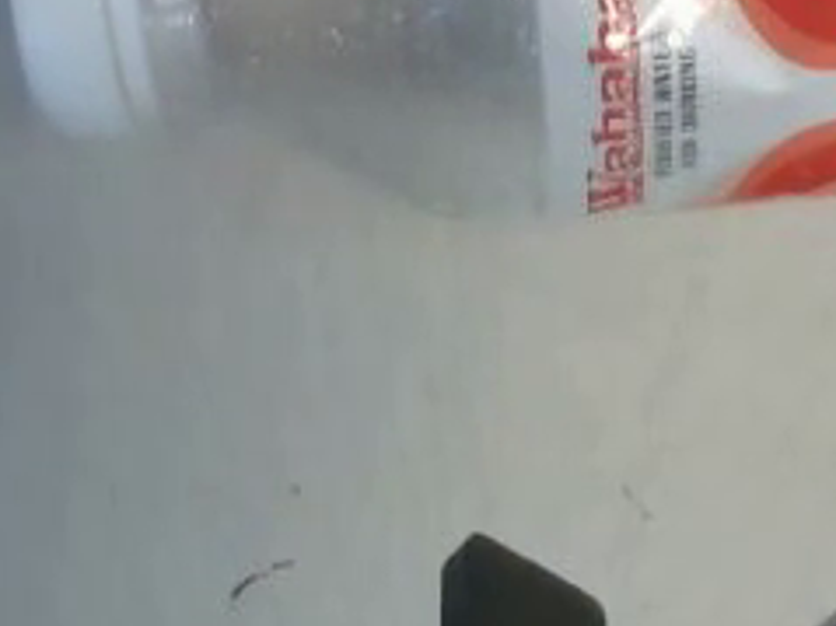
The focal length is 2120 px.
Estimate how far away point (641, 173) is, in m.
0.30
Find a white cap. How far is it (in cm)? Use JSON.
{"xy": [78, 1], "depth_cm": 29.7}
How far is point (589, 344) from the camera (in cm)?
39.7
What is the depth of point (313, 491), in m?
0.42
